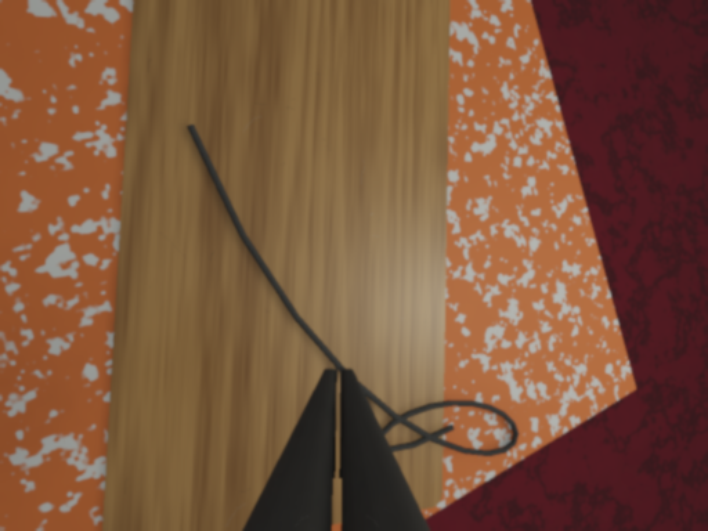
Find the real distance, not the image one, between point <622, 145> and point <441, 311>. I'd say 143.5 cm.
which is deeper point <481, 7> or point <271, 425> point <481, 7>
Estimate the distance that separates point <376, 368> and point <328, 350>. Around 3.8 cm, point to point.
Which is farther out, point <328, 350> or point <591, 94>? Looks like point <591, 94>.
Which one is closer up, point <622, 145> or point <376, 368>? Point <376, 368> is the nearer one.
Estimate, in the real 3D scene, the distance from point <481, 7> to point <591, 94>. About 127.5 cm apart.
Tell me the distance from the viewpoint to point <441, 311>. About 32.2 cm.
